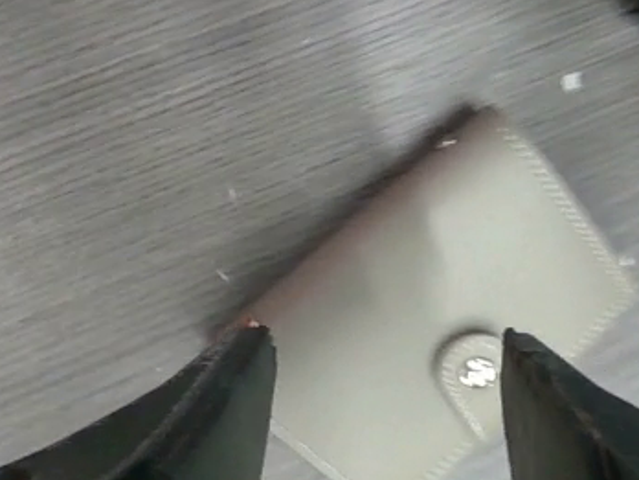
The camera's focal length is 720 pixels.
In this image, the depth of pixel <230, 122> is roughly 0.192 metres.
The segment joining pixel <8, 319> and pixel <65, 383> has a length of 0.023 metres.
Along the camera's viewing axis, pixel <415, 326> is 0.202 metres out.
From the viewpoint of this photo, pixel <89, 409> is 0.209 metres away.
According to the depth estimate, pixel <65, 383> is 0.206 metres from the camera.
